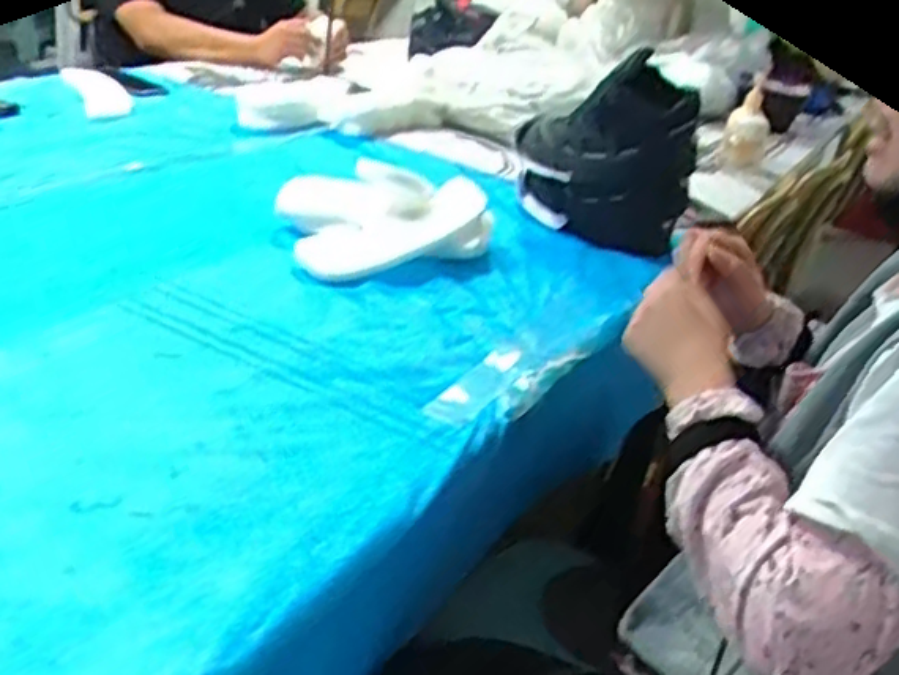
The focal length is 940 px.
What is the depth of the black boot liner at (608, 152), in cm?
116.7
